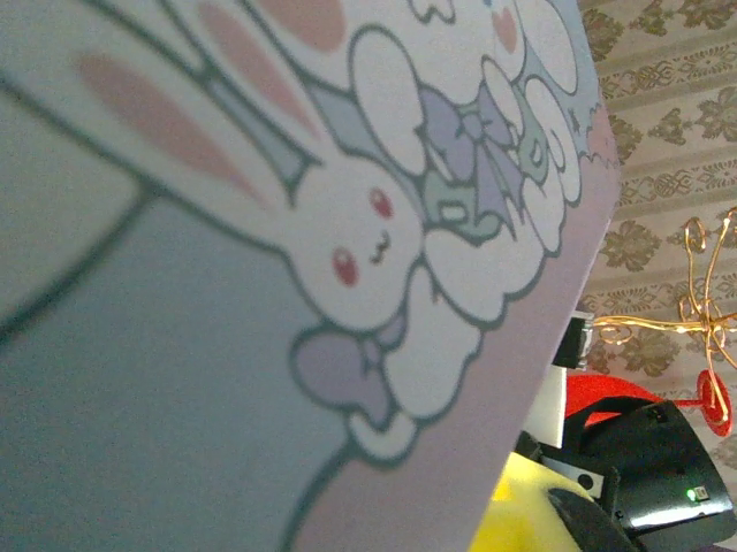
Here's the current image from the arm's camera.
Camera-wise, the point at (704,270) or the point at (190,161), which is closer? Answer in a sentence.
Between the point at (704,270) and the point at (190,161), the one closer to the camera is the point at (190,161).
How far from the point at (639,237) is the point at (190,161)? Answer in a sentence.
The 3D distance between the point at (190,161) and the point at (639,237) comes to 0.641 meters.
Depth reading at the point at (639,237)? Answer in a sentence.
From the look of it, the point at (639,237) is 0.573 meters from the camera.
Say how much deeper the point at (647,165) sits than the point at (605,492). Answer in a sentence.
The point at (647,165) is farther from the camera than the point at (605,492) by 0.393 meters.
What is the depth value of the point at (320,184)? Answer in a sentence.
From the lens, the point at (320,184) is about 0.054 meters away.
Please report the distance between the lens and the point at (690,389). Answer in a sentence.
From the lens, the point at (690,389) is about 0.556 meters away.
